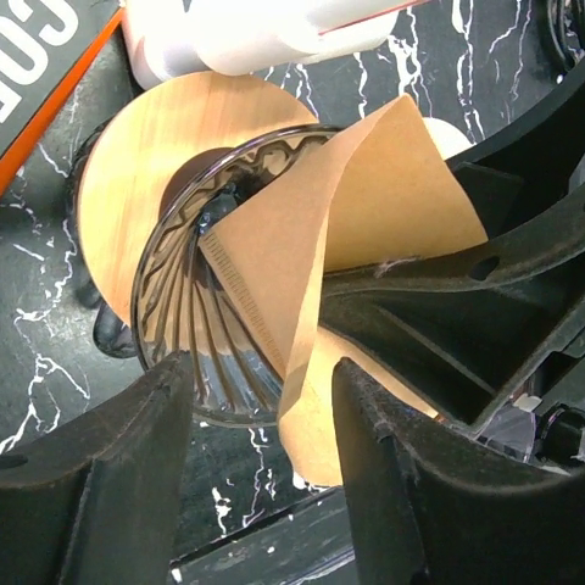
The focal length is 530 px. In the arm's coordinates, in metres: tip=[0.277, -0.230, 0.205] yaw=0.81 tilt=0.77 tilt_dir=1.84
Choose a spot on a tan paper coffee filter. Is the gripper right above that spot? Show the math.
Tan paper coffee filter: pixel (369, 206)
Spot straight below the gripper: (194, 313)
Error right in the picture ≈ 0.035 m
Error up in the picture ≈ 0.042 m
Picture right, in the arm's axes = (cos(yaw), sin(yaw)) = (cos(0.81), sin(0.81)) = (0.689, 0.724)
Picture up, in the arm's axes = (-sin(yaw), cos(yaw)) = (-0.724, 0.689)
Move = error right × picture right + error up × picture up = 0.035 × (0.689, 0.724) + 0.042 × (-0.724, 0.689) = (-0.006, 0.054) m
Target = tip + move = (0.277, -0.230) + (-0.006, 0.054) = (0.271, -0.176) m
Distance to move = √((-0.006)² + 0.054²) = 0.054 m
Lined up (within 0.02 m)? 0.054 ≥ 0.02, so no
